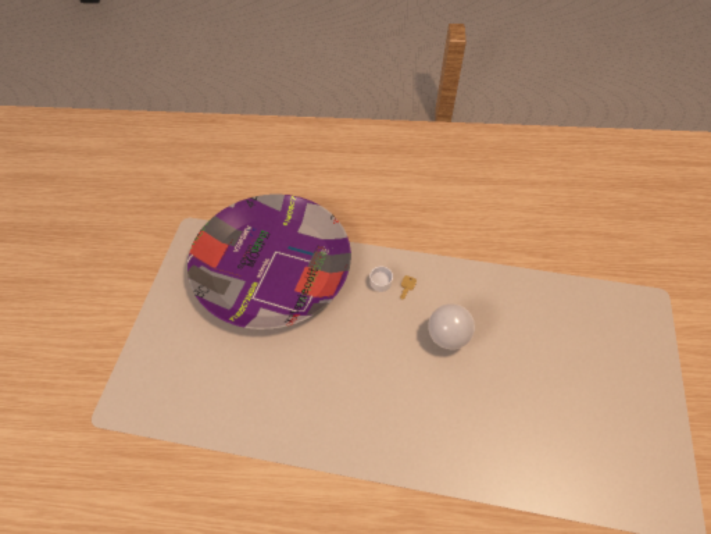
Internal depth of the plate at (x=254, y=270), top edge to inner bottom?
1.9 cm

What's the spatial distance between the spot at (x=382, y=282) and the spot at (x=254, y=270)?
17.7 cm

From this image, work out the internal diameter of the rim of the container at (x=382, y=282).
2.9 cm

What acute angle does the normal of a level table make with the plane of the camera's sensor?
57 degrees

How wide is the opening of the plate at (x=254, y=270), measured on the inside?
21.7 cm

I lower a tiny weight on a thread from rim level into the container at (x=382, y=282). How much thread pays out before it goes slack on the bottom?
1.2 cm

